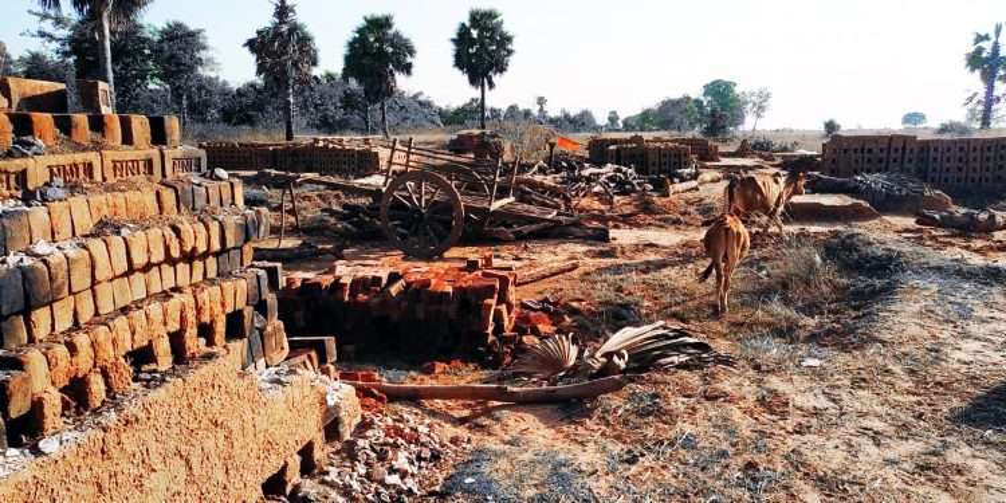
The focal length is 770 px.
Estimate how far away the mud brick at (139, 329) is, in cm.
334.7
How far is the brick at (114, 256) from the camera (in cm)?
327.3
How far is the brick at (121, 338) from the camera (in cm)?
321.7
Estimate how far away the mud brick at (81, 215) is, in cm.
332.0
